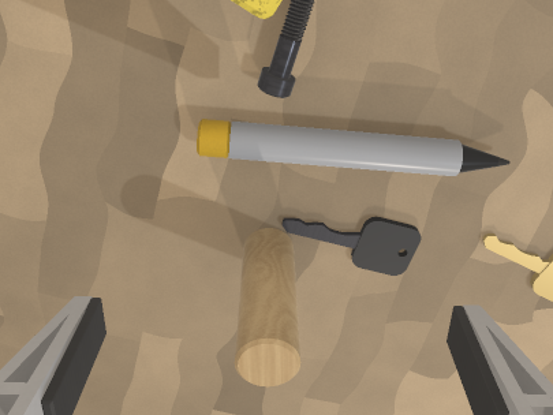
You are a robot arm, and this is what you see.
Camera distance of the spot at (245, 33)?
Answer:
18 cm
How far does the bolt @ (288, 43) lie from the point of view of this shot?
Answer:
17 cm
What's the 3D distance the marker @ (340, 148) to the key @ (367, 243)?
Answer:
5 cm
